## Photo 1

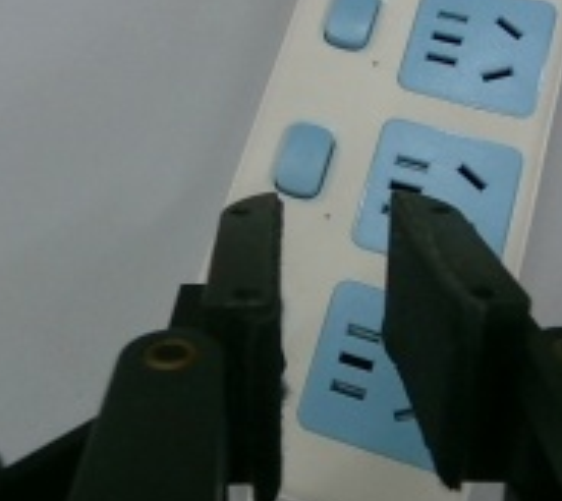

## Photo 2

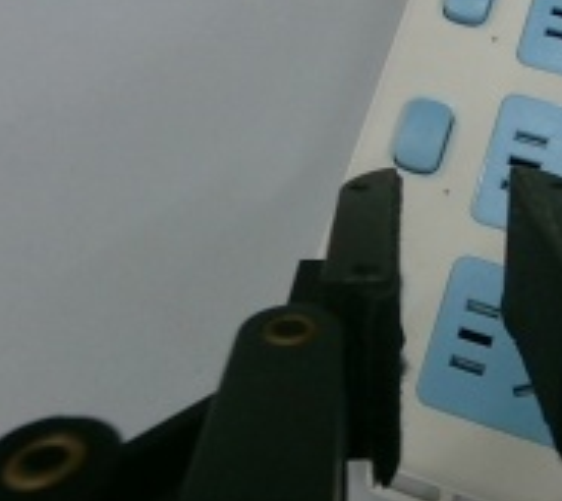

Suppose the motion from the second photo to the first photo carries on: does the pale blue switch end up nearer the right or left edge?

Left.

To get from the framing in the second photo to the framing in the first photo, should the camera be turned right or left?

Right.

